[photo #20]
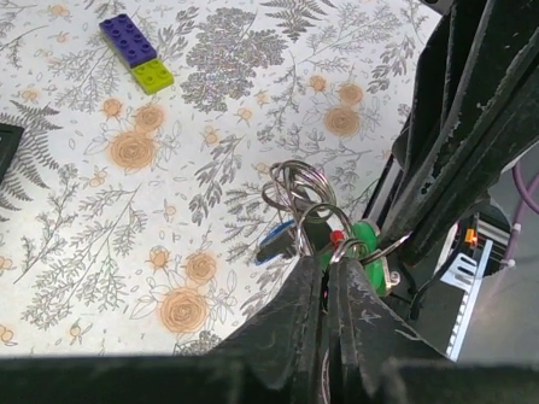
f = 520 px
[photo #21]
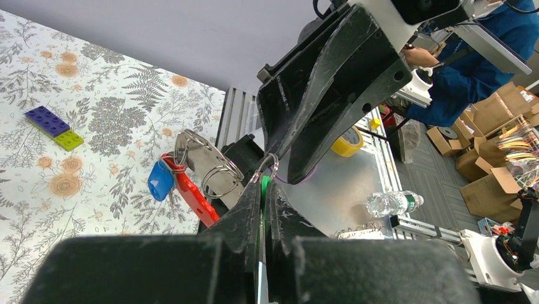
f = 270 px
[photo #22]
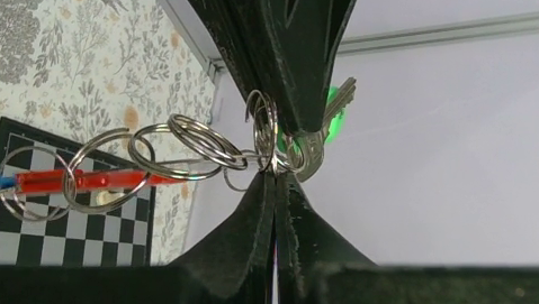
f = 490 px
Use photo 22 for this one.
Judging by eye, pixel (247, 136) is 1.056 m from the camera.
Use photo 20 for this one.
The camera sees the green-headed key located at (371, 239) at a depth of 0.150 m.
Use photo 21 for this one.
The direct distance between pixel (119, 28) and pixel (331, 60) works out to 0.657 m.
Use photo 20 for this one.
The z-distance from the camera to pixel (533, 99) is 0.118 m.
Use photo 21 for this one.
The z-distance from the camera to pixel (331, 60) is 0.184 m.
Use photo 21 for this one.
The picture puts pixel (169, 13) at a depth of 0.616 m.
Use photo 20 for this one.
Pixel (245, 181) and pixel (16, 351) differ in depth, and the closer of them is pixel (16, 351).
